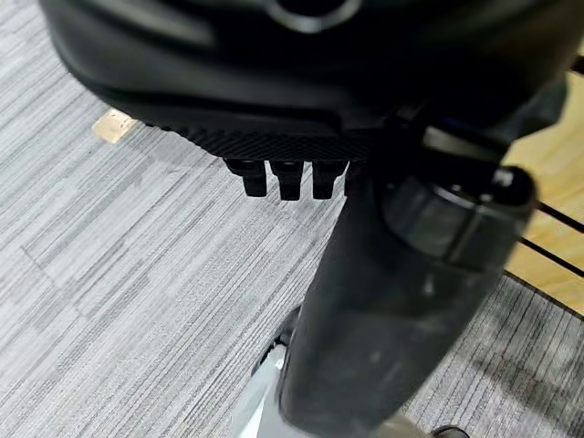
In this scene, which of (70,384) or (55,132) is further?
(55,132)

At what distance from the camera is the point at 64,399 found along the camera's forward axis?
22.64 inches

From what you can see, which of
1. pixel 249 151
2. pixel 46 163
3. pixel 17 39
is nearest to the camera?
pixel 249 151

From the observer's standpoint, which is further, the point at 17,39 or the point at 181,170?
the point at 17,39

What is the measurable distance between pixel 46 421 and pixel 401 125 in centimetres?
86.2

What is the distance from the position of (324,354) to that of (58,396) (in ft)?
2.633

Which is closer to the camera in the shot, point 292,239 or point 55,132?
point 292,239

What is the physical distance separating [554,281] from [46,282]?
3.620 feet

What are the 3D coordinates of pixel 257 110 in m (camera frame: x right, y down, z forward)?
(-0.009, -0.023, 0.054)

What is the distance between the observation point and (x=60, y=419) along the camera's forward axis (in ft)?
1.837

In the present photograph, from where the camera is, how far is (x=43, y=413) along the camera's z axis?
1.857 feet

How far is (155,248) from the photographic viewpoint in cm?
68.7

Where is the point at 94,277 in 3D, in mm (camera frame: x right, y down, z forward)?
(-513, 117, 671)

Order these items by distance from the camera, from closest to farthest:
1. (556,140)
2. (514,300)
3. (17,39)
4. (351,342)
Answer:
(351,342)
(556,140)
(514,300)
(17,39)

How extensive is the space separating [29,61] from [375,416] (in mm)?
1545

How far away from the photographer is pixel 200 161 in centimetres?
77.6

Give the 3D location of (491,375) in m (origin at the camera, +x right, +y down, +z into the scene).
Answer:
(0.360, 0.282, 0.532)

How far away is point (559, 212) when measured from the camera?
0.366m

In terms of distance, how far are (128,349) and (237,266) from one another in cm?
29.1

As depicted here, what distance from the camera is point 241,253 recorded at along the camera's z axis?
0.666 meters

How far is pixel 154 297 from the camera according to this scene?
0.643m

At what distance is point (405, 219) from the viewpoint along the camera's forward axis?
4.7 cm

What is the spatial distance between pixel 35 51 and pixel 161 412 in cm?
135.8
